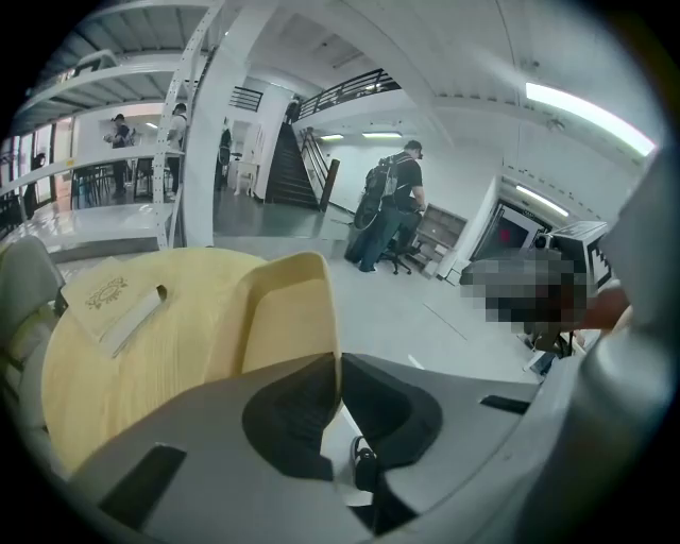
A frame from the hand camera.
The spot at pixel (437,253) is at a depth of 269.1 cm.
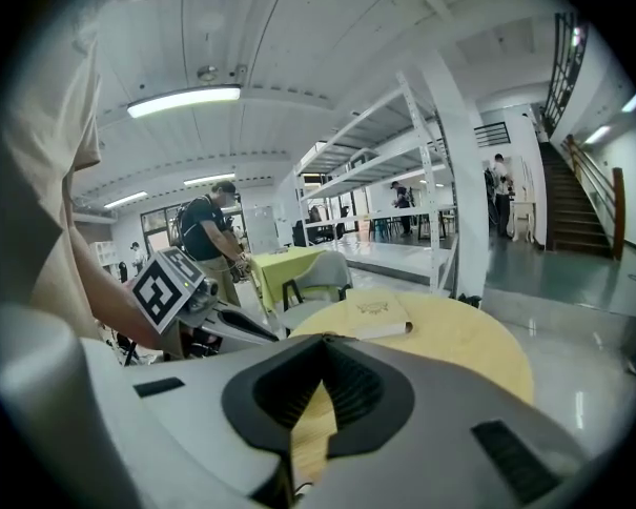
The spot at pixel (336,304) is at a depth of 57.6 cm.
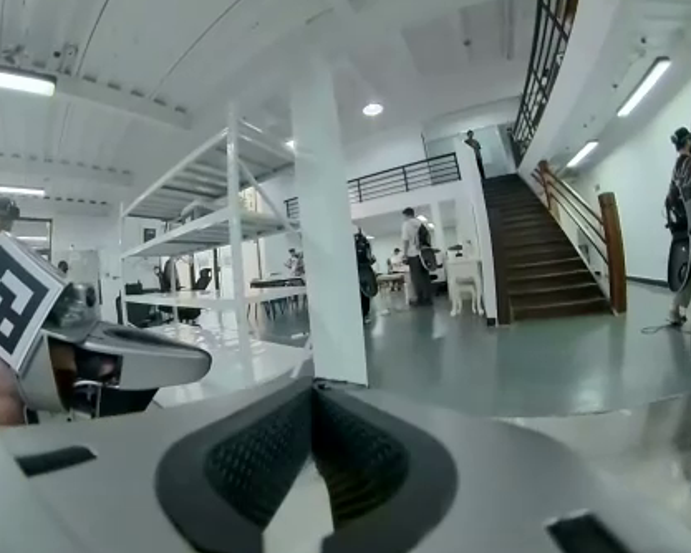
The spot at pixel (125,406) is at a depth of 15.9 cm.
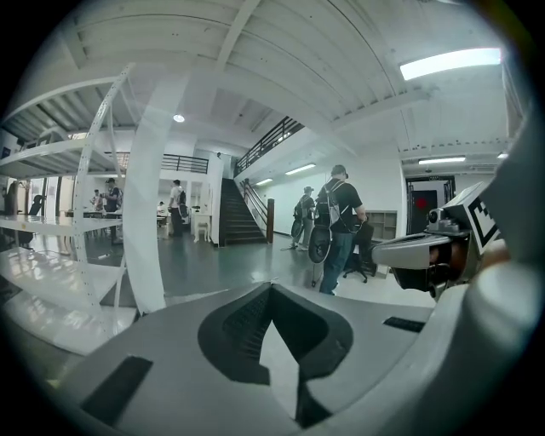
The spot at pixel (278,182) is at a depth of 536.8 cm.
